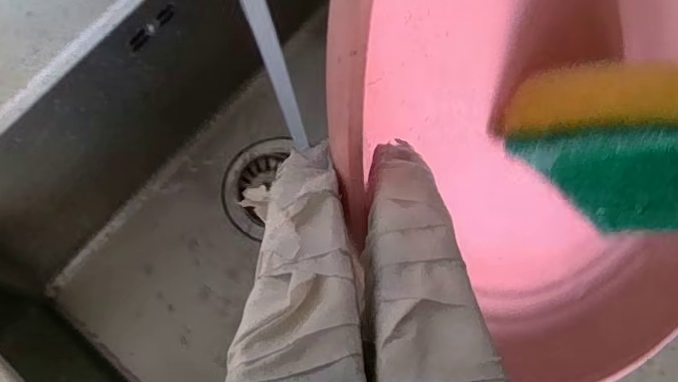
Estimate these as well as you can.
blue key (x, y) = Not in frame.
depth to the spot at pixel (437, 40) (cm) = 16
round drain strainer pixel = (251, 177)
